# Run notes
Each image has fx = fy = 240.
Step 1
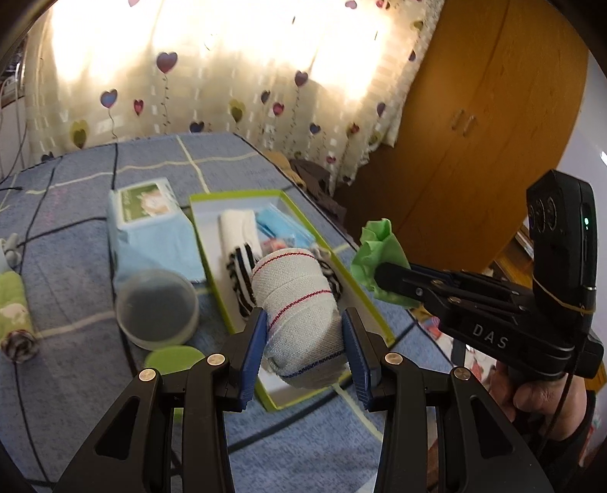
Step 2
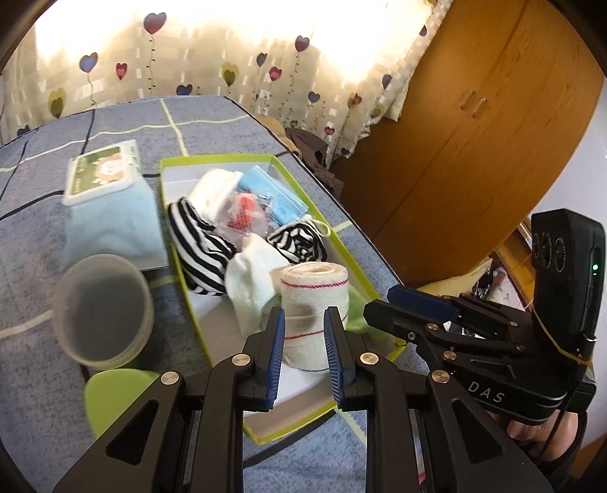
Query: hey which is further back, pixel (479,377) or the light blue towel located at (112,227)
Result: Between pixel (479,377) and the light blue towel located at (112,227), the greater distance from the camera belongs to the light blue towel located at (112,227).
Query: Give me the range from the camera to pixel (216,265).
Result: The distance between the lens and pixel (216,265) is 17.2 centimeters.
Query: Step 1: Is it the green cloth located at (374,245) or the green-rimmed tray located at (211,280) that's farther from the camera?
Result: Between the green cloth located at (374,245) and the green-rimmed tray located at (211,280), the one lying at greater depth is the green-rimmed tray.
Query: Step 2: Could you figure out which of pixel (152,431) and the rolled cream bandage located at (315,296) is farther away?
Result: Between pixel (152,431) and the rolled cream bandage located at (315,296), the greater distance from the camera belongs to the rolled cream bandage located at (315,296).
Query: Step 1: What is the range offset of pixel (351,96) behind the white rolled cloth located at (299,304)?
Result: Along the viewing axis, pixel (351,96) lies beyond the white rolled cloth located at (299,304) by 65.0 centimeters.
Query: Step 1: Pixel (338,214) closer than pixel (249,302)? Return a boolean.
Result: false
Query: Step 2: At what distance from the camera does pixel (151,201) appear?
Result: From where the picture was taken, pixel (151,201) is about 14.8 centimeters away.
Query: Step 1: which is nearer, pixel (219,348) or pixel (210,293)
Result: Between pixel (210,293) and pixel (219,348), the nearer to the camera turns out to be pixel (219,348).
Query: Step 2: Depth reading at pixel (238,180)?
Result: Relative to the camera, pixel (238,180) sits at a depth of 25.6 centimeters.
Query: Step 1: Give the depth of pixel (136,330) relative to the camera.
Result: Pixel (136,330) appears at a camera distance of 12.9 centimeters.
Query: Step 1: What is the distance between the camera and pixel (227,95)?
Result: Looking through the camera, pixel (227,95) is about 57.3 centimeters away.
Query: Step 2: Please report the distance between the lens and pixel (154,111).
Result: Measured from the camera, pixel (154,111) is 34.7 centimeters away.
